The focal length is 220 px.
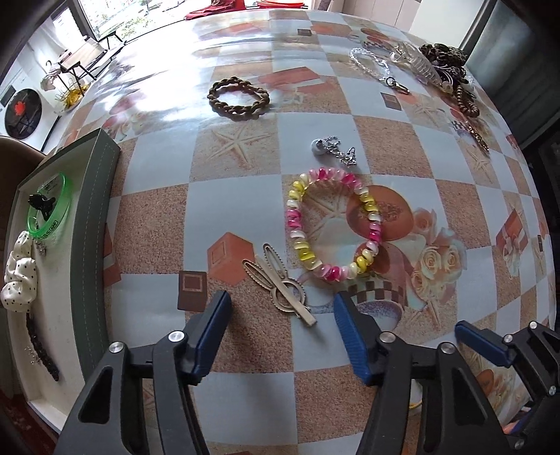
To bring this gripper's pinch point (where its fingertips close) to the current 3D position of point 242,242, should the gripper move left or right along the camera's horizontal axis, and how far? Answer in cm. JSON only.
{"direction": "left", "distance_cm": 2.5}

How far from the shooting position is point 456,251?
0.438ft

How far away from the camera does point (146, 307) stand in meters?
0.121

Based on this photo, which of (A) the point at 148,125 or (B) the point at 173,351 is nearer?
(B) the point at 173,351

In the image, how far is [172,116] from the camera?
0.161m

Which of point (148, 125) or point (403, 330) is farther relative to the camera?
point (148, 125)

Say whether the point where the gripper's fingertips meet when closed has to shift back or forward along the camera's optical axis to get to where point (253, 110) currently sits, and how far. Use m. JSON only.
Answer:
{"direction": "forward", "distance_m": 0.025}

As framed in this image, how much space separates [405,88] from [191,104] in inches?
9.34

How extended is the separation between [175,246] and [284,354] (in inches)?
3.84

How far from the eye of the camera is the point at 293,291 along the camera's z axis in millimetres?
125

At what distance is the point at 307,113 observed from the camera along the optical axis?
0.160 m

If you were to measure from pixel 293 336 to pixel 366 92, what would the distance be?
22.9 centimetres

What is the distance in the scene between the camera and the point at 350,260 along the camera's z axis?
0.131 meters

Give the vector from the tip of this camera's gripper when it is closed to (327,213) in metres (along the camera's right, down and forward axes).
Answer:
(0.030, -0.052, 0.007)

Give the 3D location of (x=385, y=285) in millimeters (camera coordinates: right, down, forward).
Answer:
(67, 30, 127)

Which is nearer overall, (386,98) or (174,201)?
(174,201)

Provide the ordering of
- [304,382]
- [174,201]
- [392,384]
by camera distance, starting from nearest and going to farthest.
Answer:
[392,384]
[304,382]
[174,201]

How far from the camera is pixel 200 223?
0.135 m

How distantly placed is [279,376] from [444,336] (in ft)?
0.411

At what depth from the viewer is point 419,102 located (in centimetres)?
17.5

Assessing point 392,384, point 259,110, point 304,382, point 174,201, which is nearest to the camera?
point 392,384

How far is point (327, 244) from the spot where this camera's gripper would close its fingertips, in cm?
4.2

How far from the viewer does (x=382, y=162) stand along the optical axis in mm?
150

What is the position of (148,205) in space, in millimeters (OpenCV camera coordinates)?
(-100, -26, 138)

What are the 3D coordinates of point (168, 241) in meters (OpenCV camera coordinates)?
(-0.077, 0.001, 0.132)

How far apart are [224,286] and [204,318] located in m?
0.038

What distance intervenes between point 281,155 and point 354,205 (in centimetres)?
6.2
